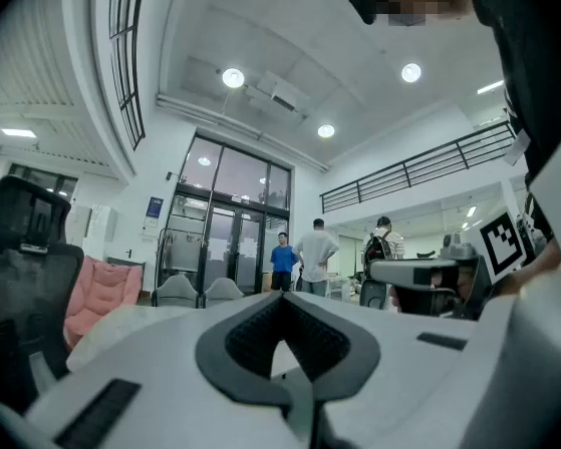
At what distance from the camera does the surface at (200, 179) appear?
approximately 3.71 m
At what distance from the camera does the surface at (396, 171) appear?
approximately 3.48 m
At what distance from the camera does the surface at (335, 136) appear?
approximately 4.75 m
